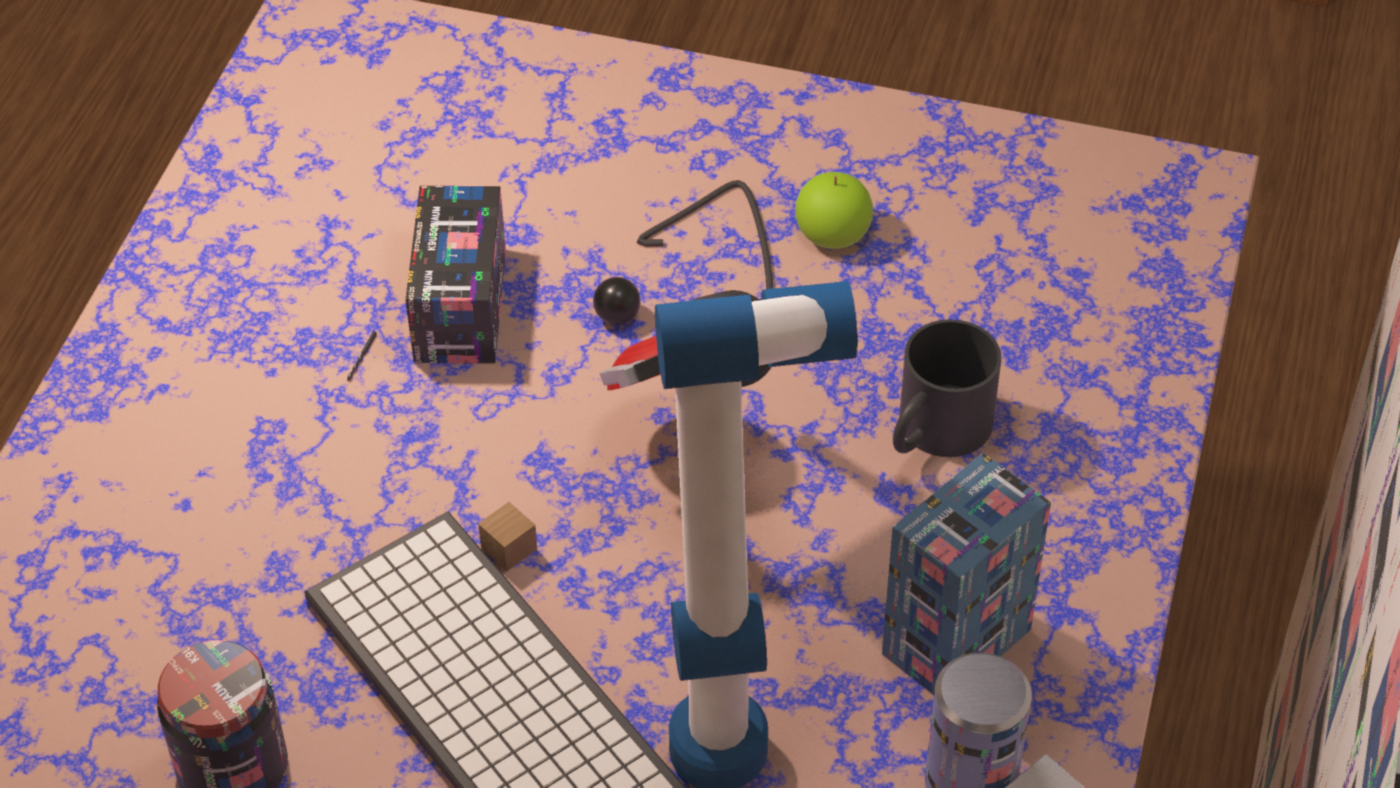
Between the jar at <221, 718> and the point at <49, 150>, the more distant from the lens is the point at <49, 150>.
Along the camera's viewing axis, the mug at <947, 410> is 2.03 m out.
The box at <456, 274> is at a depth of 2.10 m.
